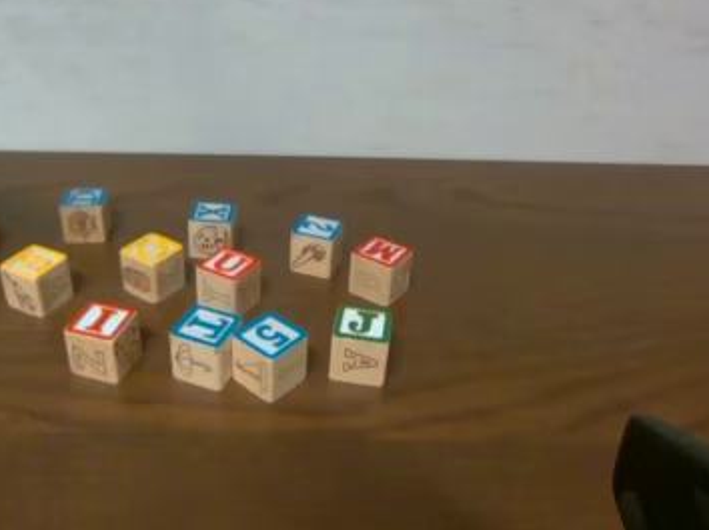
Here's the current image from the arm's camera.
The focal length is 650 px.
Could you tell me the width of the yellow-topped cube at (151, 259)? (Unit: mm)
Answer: ~39 mm
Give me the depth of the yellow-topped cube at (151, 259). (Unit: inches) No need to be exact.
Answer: ~16 in
